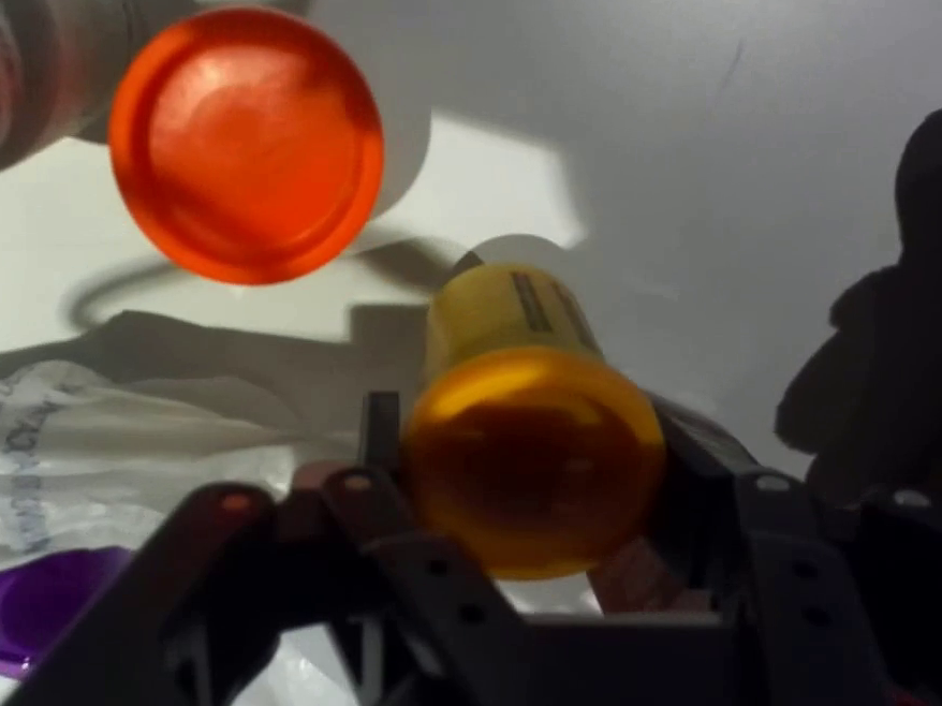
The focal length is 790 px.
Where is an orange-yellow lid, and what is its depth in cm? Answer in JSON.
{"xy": [246, 122], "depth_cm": 14.9}
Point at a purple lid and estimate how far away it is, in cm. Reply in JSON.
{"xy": [26, 600], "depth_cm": 20.9}
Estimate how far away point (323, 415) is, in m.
0.232
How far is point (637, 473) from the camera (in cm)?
14.0
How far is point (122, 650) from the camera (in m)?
0.088
